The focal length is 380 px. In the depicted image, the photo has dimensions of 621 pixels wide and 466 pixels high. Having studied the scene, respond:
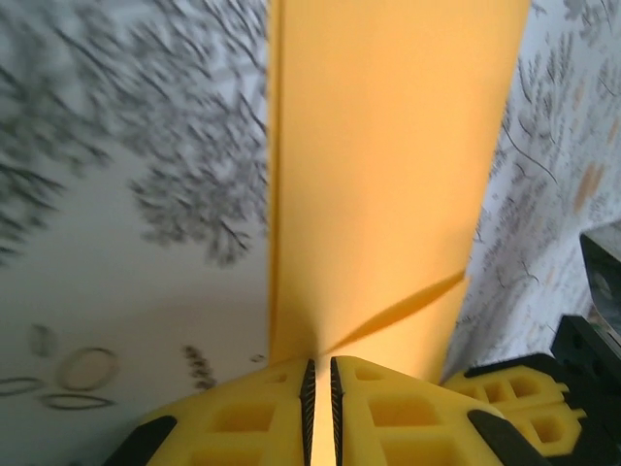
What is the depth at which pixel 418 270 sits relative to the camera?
12.2 centimetres

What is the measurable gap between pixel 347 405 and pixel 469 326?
0.426 ft

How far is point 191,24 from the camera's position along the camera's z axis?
5.1 centimetres

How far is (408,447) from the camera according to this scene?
0.187ft

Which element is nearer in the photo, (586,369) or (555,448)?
(555,448)

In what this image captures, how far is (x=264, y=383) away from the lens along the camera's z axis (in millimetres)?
75

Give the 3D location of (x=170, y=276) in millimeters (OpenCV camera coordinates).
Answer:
(-23, 7, 60)

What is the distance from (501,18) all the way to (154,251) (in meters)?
0.115

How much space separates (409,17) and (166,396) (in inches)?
3.57

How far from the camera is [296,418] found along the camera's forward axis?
64 millimetres

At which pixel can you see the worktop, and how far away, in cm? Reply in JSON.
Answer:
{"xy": [116, 146], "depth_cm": 4.9}

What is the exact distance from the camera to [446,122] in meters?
0.106

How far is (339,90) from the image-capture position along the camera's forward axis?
0.074m

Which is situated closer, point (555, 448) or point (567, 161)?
point (555, 448)

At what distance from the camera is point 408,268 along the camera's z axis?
116 mm

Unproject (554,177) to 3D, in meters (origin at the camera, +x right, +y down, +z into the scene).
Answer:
(0.131, -0.031, 0.204)

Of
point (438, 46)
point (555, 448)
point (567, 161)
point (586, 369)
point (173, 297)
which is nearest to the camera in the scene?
point (173, 297)

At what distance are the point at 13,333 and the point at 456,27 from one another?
110 mm
